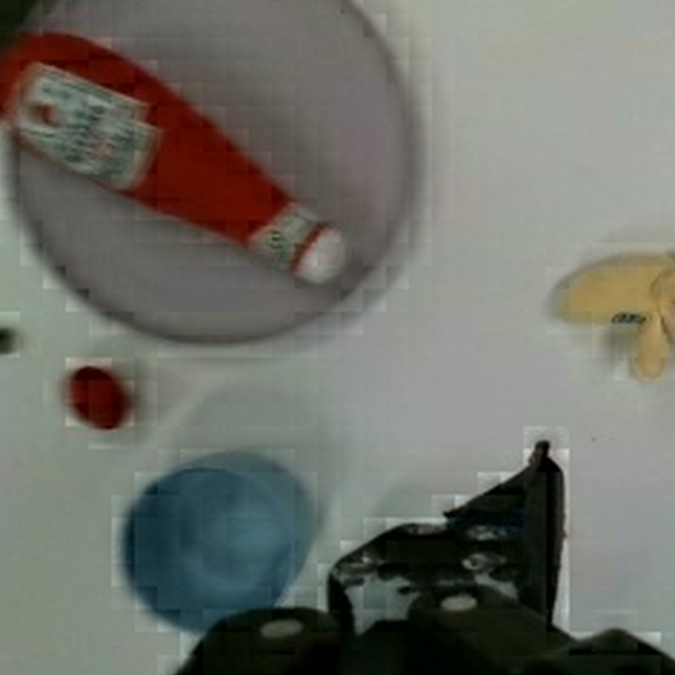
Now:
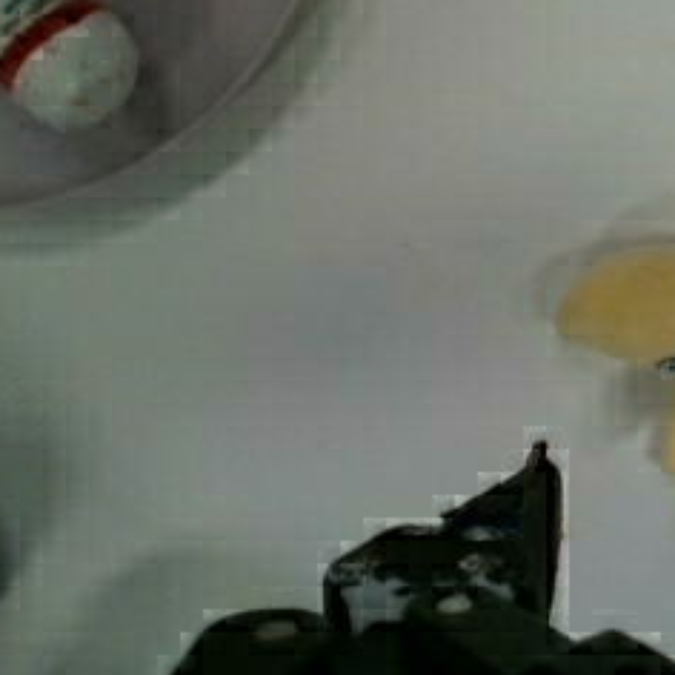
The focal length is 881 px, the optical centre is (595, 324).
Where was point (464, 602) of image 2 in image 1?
on the gripper
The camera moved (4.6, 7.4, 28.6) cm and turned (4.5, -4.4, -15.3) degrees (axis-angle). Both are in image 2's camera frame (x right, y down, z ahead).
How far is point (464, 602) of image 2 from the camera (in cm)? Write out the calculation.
Match in image 1: it moves with the camera, so can't triangulate
Estimated depth ≈ 10.1 cm
